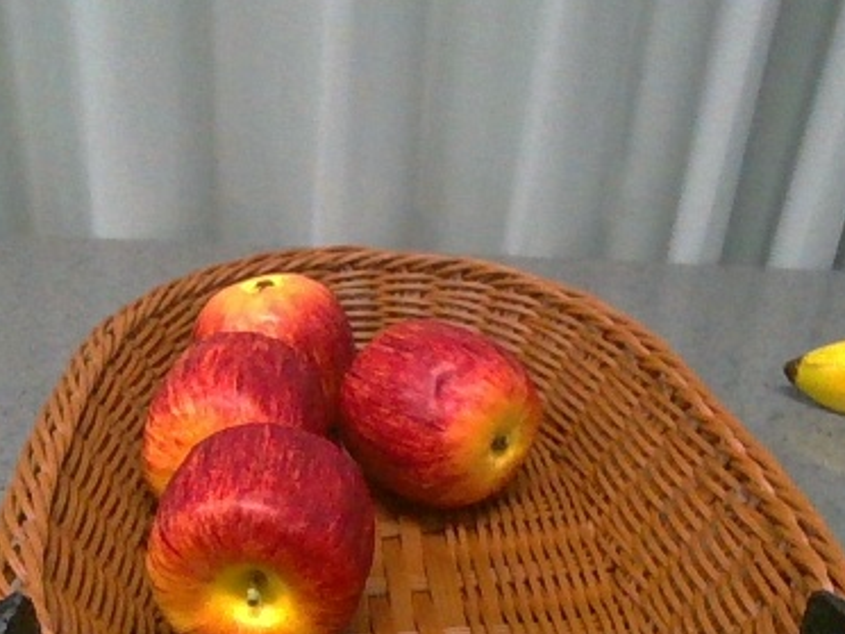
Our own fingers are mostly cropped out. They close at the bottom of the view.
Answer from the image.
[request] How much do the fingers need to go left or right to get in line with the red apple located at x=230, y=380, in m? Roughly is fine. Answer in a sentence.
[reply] The lateral shift required before the jaws line up with the red apple located at x=230, y=380 is 0.04 m left.
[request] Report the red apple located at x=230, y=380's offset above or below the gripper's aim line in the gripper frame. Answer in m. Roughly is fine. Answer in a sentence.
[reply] For the arm to point straight at the red apple located at x=230, y=380, its up/down shift in the gripper frame is 0.07 m down.
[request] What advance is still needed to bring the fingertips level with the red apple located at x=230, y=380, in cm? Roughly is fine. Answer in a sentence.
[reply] The forward offset of the red apple located at x=230, y=380 from the gripper's fingertips along the gripper's pointing direction is 20 cm.
